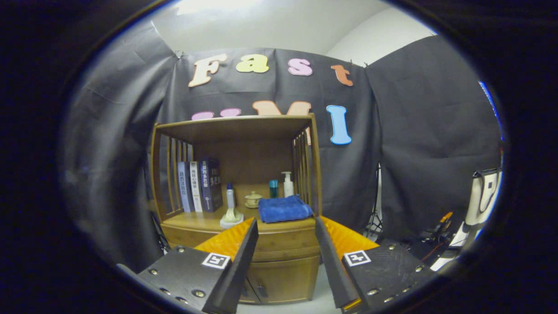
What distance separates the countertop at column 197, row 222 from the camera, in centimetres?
It's 41.8 cm away.
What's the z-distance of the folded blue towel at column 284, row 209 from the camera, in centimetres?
That's 46.4 cm.
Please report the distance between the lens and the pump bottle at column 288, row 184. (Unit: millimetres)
Depth: 678 mm.
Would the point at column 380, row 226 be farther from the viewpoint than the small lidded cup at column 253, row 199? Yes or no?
Yes.
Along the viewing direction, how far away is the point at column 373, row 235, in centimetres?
Around 91.8 cm.
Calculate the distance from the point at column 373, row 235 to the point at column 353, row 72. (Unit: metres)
It comes to 1.660 m.
